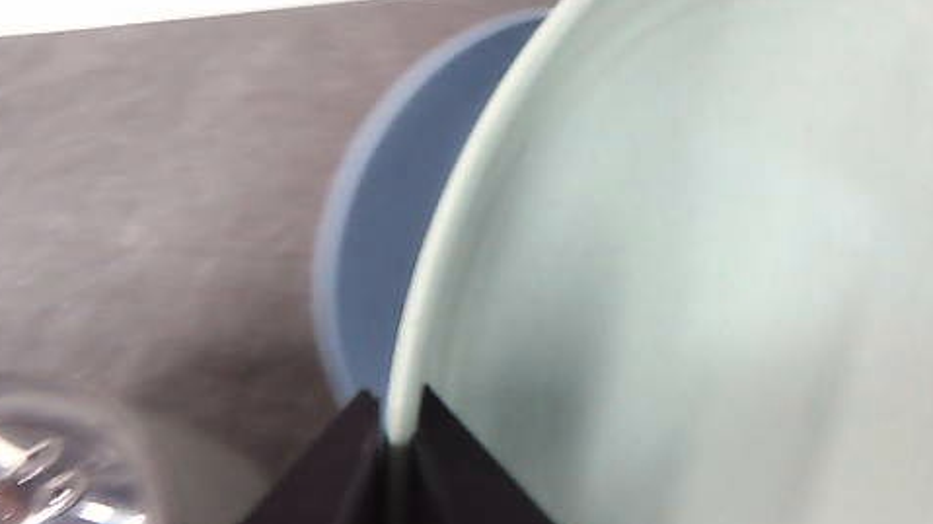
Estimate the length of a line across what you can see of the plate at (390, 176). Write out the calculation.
Real size ≈ 13.2 cm
Opposite edges: (325, 364), (468, 29)
Size in the image = √((468 - 325)² + (364 - 29)²) = 364 px
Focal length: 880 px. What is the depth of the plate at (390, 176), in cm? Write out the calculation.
Distance from the camera = focal length · real size / size in the image = 880 · 13.2 / 364 = 31.9 cm
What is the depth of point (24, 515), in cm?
43.2
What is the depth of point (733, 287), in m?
0.17
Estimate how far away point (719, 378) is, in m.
0.17
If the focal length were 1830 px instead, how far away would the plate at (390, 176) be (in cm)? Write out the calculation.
Distance from the camera = focal length · real size / size in the image = 1830 · 13.2 / 364 = 66.4 cm
